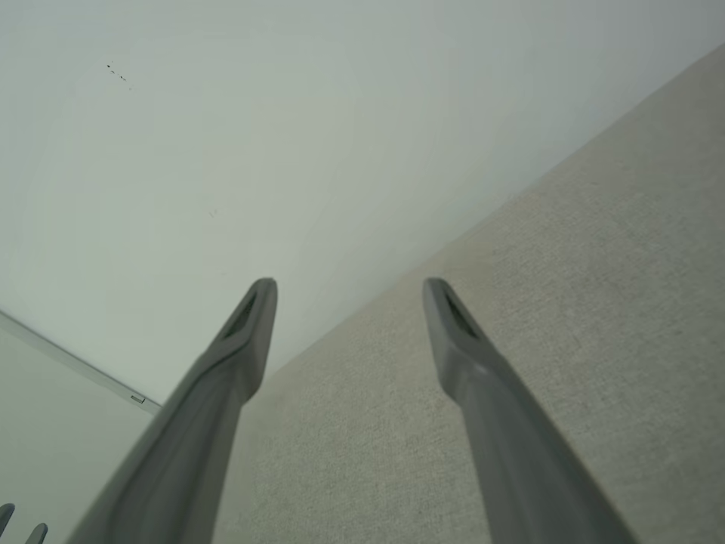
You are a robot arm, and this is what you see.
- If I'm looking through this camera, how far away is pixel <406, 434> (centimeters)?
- 28.4 cm
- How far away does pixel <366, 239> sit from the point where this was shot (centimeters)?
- 68.1 cm
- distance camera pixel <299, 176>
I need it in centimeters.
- 62.6 cm
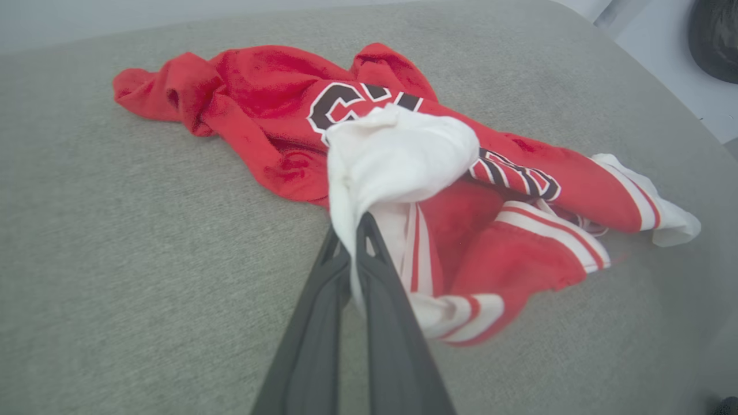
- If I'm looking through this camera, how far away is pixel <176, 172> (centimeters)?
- 19.1 cm
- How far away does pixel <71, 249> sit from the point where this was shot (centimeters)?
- 15.7 cm
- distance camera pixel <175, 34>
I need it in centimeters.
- 27.3 cm
